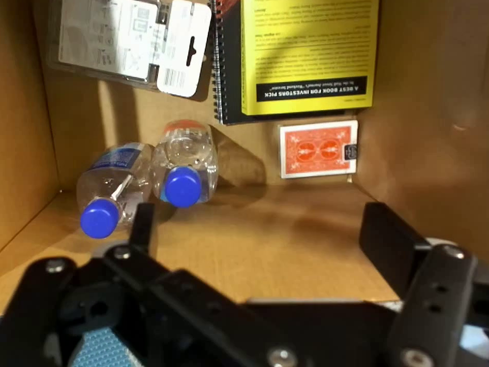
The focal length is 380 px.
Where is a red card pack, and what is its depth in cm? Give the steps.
Pixel: (318, 145)
Edge pixels: (280, 152), (356, 146)
Apparent size = √((356 − 280)² + (152 − 146)²) = 76 px
Real size ≈ 9.1 cm
Depth = focal length × real size ÷ apparent size = 380 × 9.1 ÷ 76 = 45.5 cm
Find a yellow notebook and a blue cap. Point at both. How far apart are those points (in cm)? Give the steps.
Yellow notebook: pixel (309, 32), depth ≈ 40.1 cm
Blue cap: pixel (100, 216), depth ≈ 32.0 cm
Offset in the image plane ≈ 27.5 cm
Depth offset = 40.1 − 32.0 = 8.1 cm
Total distance = √(offset in the image plane² + depth offset²) = √(27.5² + 8.1²) = 28.7 cm
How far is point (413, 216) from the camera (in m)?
0.345
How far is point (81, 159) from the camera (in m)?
0.491
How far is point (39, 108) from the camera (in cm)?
44.6
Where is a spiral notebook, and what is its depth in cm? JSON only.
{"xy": [228, 97], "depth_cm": 45.1}
